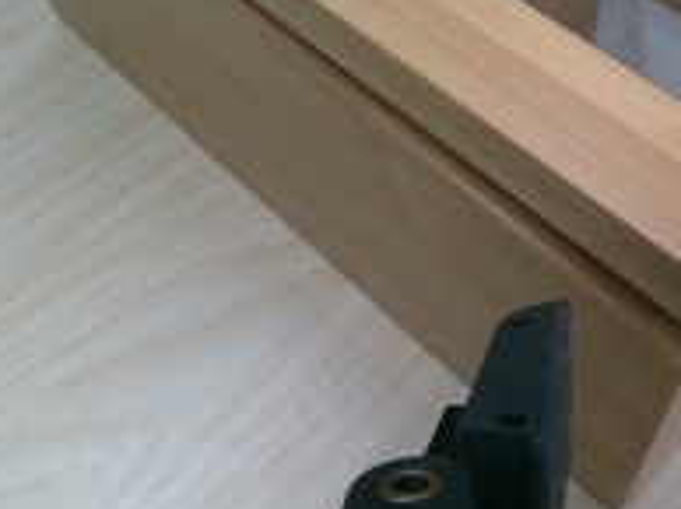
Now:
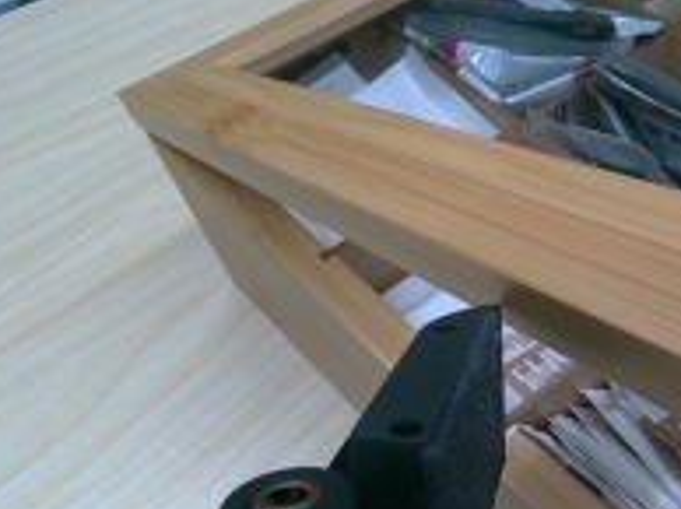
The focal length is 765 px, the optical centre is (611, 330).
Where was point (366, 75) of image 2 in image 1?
out of view
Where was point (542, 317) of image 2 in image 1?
on the gripper
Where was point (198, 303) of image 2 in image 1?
[12, 38]
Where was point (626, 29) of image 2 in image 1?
out of view
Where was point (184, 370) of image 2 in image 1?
out of view
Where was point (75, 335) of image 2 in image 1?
out of view
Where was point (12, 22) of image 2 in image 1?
out of view
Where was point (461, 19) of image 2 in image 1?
out of view
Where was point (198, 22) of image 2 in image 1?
out of view
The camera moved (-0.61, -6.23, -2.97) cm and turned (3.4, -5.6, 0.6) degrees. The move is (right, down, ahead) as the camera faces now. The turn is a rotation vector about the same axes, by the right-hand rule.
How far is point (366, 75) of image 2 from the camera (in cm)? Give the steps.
In image 1: out of view, so can't triangulate
Depth by eye ≈ 24.8 cm
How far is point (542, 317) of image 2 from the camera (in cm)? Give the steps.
In image 1: it moves with the camera, so can't triangulate
Depth by eye ≈ 10.5 cm
